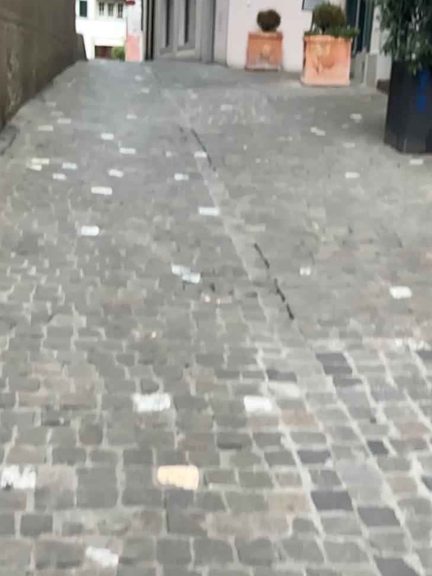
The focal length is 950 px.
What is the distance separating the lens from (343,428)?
2.81 m

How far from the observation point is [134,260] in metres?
4.20

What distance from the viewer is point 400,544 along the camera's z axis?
2259 millimetres

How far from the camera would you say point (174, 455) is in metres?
2.59

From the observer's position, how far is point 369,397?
119 inches

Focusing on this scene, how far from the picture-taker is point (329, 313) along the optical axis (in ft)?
12.3

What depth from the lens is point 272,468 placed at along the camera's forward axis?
101 inches

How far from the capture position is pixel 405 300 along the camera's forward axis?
154 inches

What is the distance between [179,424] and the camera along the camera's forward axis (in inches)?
109
